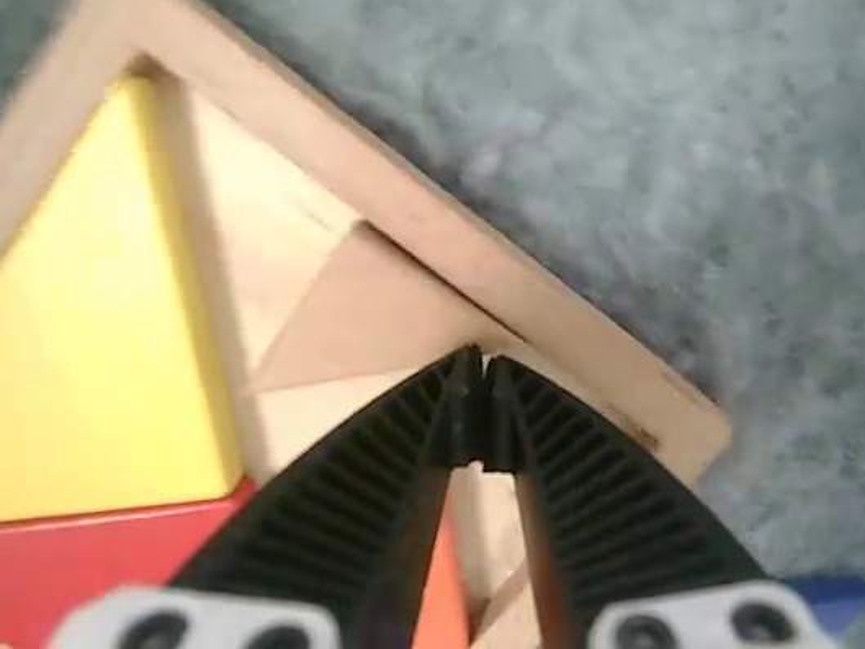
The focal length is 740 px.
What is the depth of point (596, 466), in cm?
9.9
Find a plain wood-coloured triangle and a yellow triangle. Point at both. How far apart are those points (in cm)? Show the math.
Plain wood-coloured triangle: pixel (352, 314), depth ≈ 12.5 cm
Yellow triangle: pixel (98, 324), depth ≈ 11.8 cm
Difference in the image plane ≈ 3.8 cm
Depth difference = 12.5 - 11.8 = 0.7 cm
Distance = sqrt(difference in the image plane^2 + depth difference^2) = sqrt(3.8^2 + 0.7^2) = 3.9 cm
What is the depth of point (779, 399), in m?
0.137
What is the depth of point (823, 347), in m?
0.134
